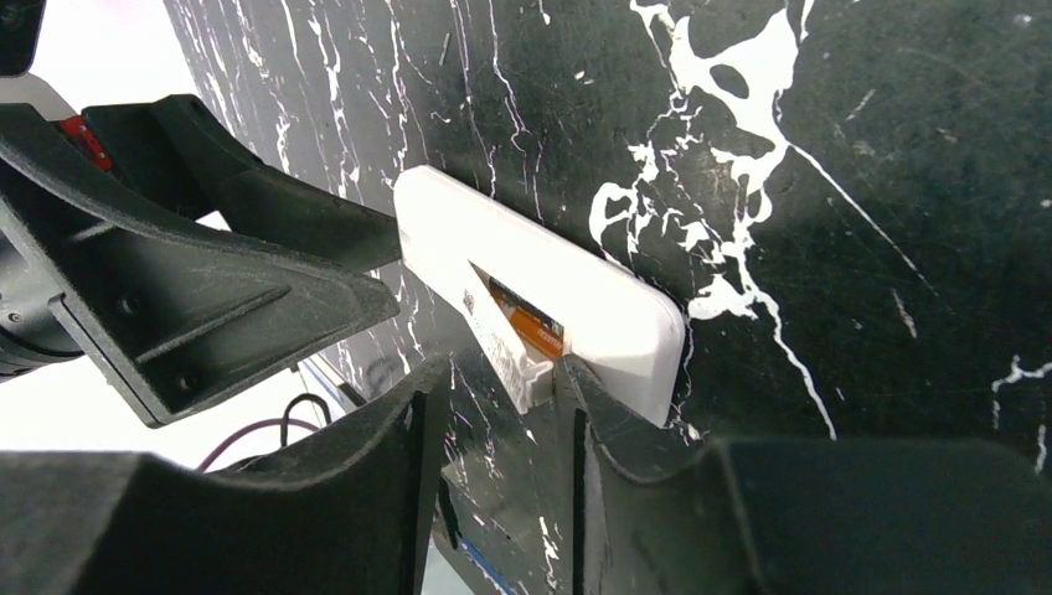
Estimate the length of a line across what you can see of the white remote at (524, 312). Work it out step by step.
True size ≈ 4.4 cm
Opposite edges: (495, 370), (562, 239)
Size in the image = sqrt((562 - 495)^2 + (370 - 239)^2) = 147 px
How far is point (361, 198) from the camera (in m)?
0.294
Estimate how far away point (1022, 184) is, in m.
0.078
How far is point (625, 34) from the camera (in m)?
0.122
